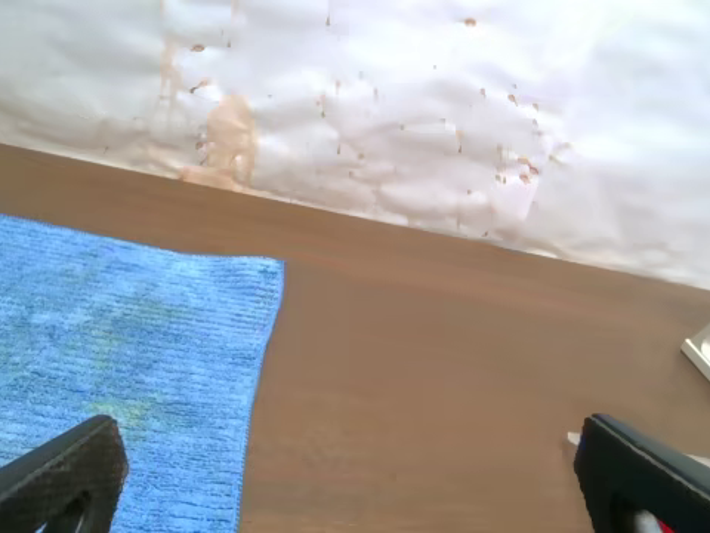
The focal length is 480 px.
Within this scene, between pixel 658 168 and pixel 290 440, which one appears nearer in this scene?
pixel 290 440

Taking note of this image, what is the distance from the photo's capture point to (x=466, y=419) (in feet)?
1.155

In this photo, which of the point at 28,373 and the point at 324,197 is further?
the point at 324,197

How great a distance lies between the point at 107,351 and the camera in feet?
1.056

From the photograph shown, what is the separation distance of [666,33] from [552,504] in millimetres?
523

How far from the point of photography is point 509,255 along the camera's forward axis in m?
0.627

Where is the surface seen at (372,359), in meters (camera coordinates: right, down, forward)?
(0.013, 0.074, 0.387)

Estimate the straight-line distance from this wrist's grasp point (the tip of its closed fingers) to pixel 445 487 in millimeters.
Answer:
233

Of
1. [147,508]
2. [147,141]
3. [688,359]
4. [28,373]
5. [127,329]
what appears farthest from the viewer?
[147,141]

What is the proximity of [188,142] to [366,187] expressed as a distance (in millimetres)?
224

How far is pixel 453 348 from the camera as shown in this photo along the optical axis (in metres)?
0.423

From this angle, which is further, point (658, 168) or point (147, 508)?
point (658, 168)

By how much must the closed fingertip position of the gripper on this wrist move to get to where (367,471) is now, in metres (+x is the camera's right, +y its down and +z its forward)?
(0.011, 0.090, 0.198)

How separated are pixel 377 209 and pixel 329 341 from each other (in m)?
0.273

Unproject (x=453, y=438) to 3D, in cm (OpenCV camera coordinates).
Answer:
(6.8, 11.9, 33.3)

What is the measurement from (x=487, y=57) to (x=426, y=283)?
0.267 m

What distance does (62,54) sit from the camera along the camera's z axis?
0.527 meters

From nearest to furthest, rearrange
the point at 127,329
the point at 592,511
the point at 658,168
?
the point at 592,511 → the point at 127,329 → the point at 658,168

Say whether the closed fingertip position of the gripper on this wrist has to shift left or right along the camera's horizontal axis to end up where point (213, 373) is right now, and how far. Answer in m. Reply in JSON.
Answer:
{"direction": "left", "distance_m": 0.095}

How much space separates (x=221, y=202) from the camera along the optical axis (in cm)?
56.8

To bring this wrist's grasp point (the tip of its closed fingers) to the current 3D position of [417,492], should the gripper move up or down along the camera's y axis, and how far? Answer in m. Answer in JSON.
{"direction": "down", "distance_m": 0.100}

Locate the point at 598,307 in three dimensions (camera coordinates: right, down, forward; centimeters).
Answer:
(28.0, 4.7, 55.9)

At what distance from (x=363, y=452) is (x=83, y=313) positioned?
0.227 m

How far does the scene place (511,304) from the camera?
51.8 centimetres

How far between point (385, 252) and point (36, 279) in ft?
1.122

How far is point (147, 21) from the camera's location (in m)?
0.516

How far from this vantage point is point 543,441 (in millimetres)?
351
